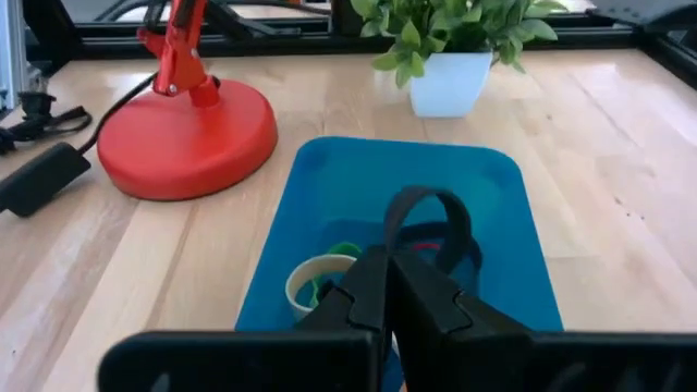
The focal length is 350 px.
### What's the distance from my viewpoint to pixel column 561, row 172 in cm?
29.1 cm.

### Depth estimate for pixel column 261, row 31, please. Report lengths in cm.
43.2 cm.

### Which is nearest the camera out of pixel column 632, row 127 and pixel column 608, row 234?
Pixel column 608, row 234.

